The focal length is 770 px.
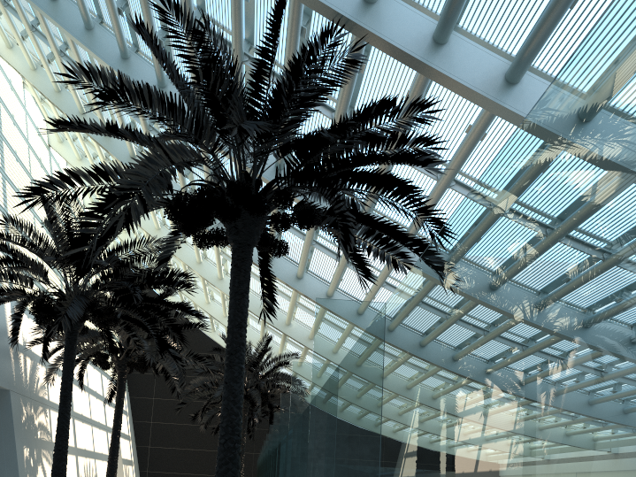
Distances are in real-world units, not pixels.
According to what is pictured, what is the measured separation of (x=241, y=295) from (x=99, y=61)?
898cm

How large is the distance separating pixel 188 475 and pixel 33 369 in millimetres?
18838

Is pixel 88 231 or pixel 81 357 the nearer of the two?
pixel 88 231

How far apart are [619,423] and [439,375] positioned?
1.90 meters

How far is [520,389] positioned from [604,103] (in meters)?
0.96

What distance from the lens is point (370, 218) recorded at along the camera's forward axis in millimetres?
9205

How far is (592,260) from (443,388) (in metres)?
1.63

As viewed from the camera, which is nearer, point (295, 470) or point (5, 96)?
point (295, 470)

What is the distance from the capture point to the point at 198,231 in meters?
9.09

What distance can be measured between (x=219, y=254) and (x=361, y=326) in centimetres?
1922

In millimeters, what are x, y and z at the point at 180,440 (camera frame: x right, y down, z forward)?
(-6907, 10056, 37405)

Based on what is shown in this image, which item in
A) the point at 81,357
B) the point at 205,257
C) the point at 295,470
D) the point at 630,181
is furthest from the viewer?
the point at 205,257

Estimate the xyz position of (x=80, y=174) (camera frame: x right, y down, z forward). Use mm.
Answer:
(-2828, -748, 9243)

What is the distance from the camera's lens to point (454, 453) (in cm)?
337

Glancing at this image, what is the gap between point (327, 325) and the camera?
18.0 feet

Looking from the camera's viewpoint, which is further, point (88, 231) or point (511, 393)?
point (88, 231)

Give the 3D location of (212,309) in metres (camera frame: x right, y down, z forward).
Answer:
(-4.53, 3.04, 32.99)

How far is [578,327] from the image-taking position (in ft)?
7.31

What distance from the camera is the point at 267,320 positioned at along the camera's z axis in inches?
1058

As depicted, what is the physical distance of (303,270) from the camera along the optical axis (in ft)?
66.8

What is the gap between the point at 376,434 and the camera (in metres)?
5.28

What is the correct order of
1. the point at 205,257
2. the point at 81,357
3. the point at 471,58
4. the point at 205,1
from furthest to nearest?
the point at 205,257 → the point at 81,357 → the point at 205,1 → the point at 471,58

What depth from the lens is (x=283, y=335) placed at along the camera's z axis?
28.9 meters
